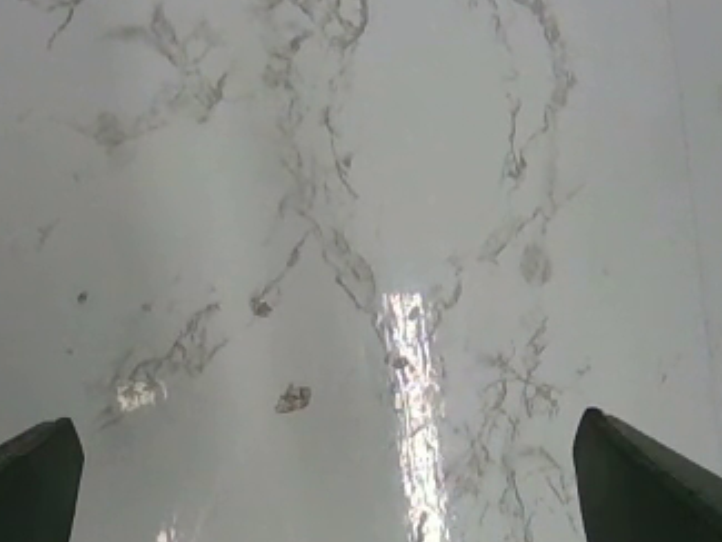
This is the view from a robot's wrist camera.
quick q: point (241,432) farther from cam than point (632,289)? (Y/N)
N.
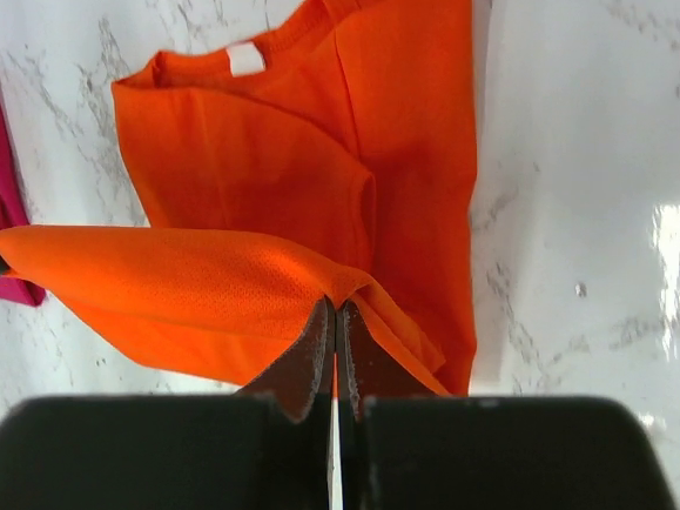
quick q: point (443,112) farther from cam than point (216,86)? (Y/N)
N.
